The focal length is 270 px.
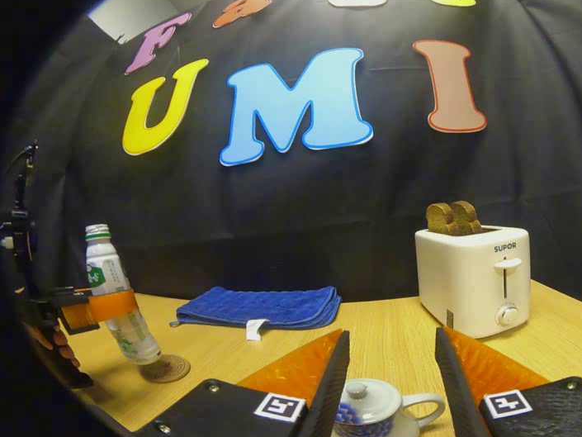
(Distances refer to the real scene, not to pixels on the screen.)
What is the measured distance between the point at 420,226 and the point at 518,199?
252mm

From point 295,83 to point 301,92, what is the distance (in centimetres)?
3.9

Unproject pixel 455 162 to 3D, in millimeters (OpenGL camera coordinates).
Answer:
(347, 144, -475)

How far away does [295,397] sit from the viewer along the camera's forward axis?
7.7 cm

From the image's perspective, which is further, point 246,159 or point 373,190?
point 246,159

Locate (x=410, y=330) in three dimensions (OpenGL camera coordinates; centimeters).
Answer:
(17.3, -20.2, -34.5)

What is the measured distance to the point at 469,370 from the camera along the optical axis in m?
0.072

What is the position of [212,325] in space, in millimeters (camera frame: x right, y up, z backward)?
(-180, -238, -489)

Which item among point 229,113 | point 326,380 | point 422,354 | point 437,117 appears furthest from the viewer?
point 229,113

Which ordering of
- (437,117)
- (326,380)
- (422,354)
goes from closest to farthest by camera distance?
(326,380), (422,354), (437,117)

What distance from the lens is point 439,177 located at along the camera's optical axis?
487mm

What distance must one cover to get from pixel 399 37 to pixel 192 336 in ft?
3.065

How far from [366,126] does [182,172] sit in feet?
1.560

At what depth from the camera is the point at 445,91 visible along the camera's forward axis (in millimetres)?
476

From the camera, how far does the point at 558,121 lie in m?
0.316

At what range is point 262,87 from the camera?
23.74 inches

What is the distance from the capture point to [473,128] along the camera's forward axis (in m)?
0.458

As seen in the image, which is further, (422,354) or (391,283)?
(391,283)

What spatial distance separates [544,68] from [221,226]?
37.05 inches

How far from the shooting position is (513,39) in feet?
1.222

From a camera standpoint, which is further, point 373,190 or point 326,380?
point 373,190

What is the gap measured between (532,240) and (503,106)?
1.266 ft

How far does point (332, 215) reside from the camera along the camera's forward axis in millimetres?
550
